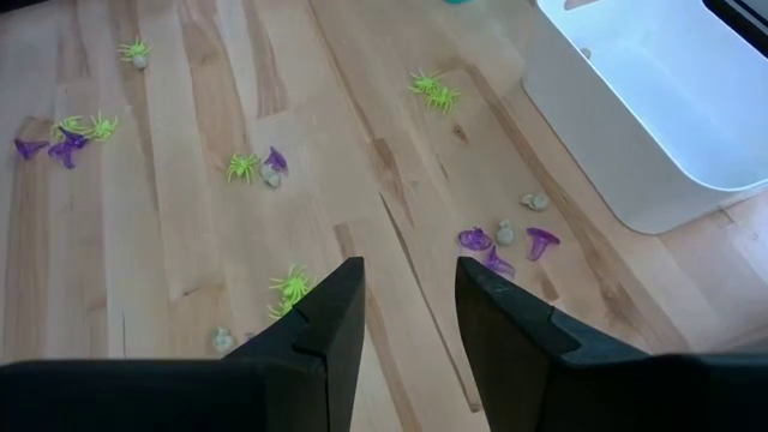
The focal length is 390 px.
Facing the camera, which way do I nudge the lime-green spider @ (241, 163) so it gets nearer the green spider @ (441, 97), my left or right?

left

In the camera image, which side of the lime-green spider @ (241, 163), right or left, is the one nearer the gripper?

right

Is the white bin @ (654, 108) closest to the right or left edge of the photo?

right

